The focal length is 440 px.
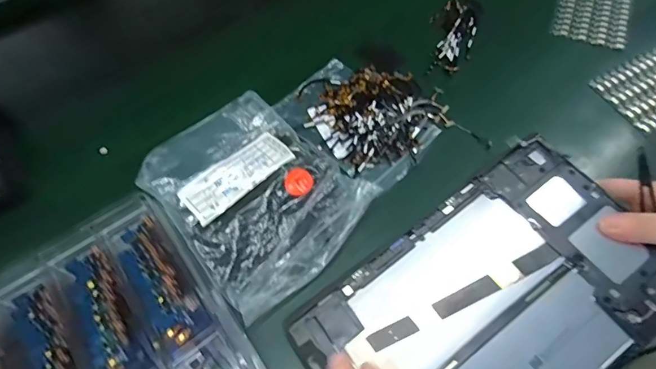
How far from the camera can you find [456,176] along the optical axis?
0.40 meters

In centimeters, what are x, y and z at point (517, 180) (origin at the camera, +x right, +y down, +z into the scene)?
(14.3, -0.3, 32.0)

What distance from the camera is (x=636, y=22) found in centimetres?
47.2

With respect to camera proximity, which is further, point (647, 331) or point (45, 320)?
point (45, 320)

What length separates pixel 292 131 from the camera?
42.4cm

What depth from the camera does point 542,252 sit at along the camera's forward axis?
0.29m

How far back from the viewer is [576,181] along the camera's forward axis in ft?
1.01

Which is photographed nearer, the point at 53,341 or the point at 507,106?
the point at 53,341

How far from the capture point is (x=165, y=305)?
1.094 feet

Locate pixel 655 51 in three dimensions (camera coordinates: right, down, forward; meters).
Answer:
(0.356, -0.145, 0.445)

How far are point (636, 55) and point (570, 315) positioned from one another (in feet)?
1.09

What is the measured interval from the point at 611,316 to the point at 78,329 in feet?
1.19

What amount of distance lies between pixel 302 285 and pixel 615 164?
30.7cm

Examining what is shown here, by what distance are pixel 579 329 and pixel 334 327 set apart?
16.0 cm

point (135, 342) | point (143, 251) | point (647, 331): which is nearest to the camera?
point (647, 331)

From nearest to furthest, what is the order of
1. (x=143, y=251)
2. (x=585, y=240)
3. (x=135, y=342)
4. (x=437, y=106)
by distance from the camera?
(x=585, y=240)
(x=135, y=342)
(x=143, y=251)
(x=437, y=106)

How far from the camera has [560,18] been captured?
0.48 m

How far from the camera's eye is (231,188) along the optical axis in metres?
0.37

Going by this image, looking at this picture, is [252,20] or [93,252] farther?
[252,20]

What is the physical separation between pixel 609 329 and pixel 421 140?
216 millimetres

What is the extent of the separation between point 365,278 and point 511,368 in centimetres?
11.0

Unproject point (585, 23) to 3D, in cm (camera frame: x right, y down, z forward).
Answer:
(29.6, -18.6, 47.6)

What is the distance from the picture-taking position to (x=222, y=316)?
0.33 m
